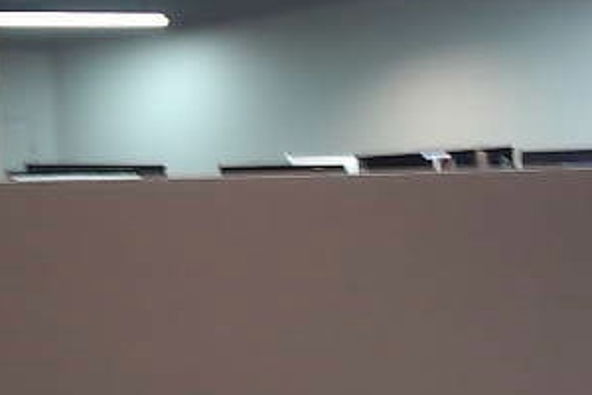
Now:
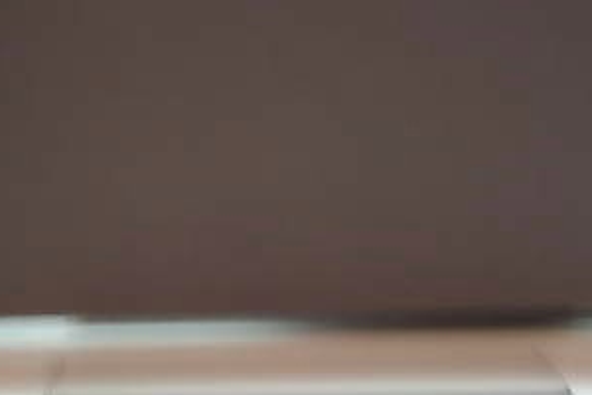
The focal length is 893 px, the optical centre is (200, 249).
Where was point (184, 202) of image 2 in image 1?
out of view
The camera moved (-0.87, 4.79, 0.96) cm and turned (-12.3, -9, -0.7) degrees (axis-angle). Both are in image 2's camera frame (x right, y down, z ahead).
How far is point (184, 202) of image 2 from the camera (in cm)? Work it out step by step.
Same point in image 1: out of view, so can't triangulate
Estimated depth ≈ 72.2 cm
